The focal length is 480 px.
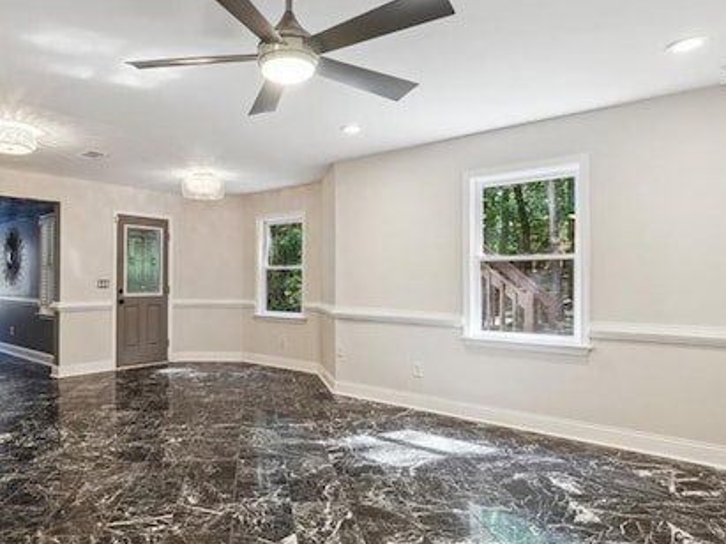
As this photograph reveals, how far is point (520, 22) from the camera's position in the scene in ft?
8.61

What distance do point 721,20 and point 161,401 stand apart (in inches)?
195

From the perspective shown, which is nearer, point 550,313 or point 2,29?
point 2,29

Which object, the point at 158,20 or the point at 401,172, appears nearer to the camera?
the point at 158,20

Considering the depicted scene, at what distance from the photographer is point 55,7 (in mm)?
2113

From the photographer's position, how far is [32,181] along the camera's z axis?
5.35m

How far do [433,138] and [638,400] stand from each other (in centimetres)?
266

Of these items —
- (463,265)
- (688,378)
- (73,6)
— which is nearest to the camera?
(73,6)

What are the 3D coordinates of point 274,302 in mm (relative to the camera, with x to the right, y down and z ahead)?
(-1338, 454, 7016)

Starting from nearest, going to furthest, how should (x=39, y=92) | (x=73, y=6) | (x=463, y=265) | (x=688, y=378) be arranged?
(x=73, y=6)
(x=39, y=92)
(x=688, y=378)
(x=463, y=265)

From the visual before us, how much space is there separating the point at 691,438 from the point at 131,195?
6.51m

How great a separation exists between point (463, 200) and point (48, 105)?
3.53 metres

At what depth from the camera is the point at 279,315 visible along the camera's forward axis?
686 centimetres

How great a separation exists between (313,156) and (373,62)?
2237mm

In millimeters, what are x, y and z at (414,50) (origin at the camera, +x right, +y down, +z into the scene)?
(262, -1250, 2830)

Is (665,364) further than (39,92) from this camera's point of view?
Yes

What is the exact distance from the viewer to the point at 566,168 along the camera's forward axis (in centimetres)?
426

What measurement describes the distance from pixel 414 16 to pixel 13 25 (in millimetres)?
2000

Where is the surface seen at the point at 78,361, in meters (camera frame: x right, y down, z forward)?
(-3.70, 1.16, 5.77)

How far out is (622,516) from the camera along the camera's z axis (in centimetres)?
284

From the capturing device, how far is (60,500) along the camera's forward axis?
8.11 ft

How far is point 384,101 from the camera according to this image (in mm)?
3599

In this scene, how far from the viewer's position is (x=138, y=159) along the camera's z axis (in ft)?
16.1
